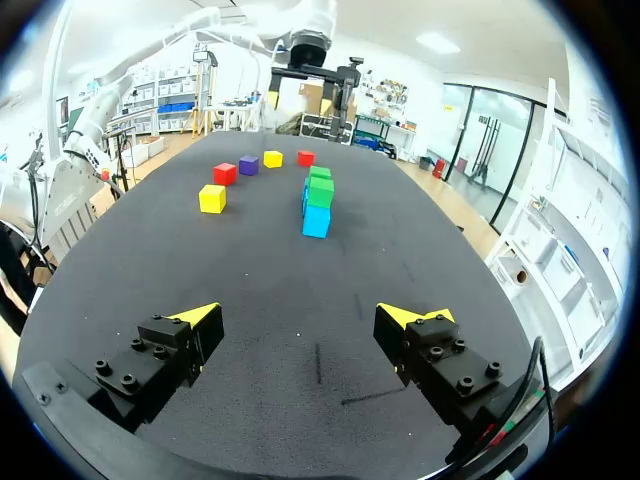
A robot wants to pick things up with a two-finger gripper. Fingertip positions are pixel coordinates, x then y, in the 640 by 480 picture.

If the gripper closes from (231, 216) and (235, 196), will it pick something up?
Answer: No

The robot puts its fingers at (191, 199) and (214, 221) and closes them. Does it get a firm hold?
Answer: No

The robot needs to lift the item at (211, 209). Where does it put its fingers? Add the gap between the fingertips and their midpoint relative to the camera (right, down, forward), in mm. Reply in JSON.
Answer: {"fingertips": [[196, 202], [230, 205]], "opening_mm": 53, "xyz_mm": [-133, -41, 281]}

